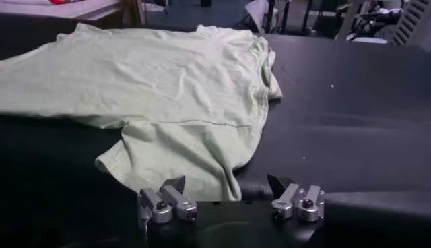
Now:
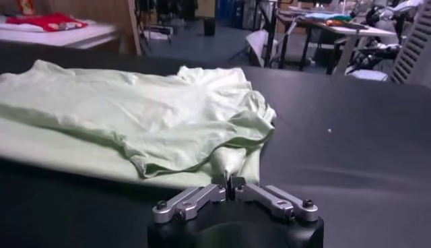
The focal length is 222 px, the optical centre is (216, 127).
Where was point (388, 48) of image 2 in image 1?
[390, 12]
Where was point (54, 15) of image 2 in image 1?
out of view
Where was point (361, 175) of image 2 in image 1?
[357, 117]
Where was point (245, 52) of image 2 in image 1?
[244, 23]
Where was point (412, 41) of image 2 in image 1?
[414, 4]
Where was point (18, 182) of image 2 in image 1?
[85, 127]
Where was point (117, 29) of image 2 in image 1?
[120, 1]
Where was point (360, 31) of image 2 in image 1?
out of view
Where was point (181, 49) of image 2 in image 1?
[178, 21]
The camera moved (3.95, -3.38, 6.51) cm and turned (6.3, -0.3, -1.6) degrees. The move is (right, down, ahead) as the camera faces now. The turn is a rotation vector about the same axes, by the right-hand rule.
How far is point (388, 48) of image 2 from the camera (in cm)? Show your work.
Same point in image 1: (390, 12)
Lens distortion: small
With the camera's turn undone = (390, 12) rotated by (-6.3, 0.3, 1.6) degrees = (386, 46)
Parallax in x = 386 - 388 = -2 px, too small to triangulate
Depth by eye: about 123.6 cm
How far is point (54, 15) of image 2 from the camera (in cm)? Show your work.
Same point in image 1: out of view, so can't triangulate
Depth by eye: about 107.6 cm
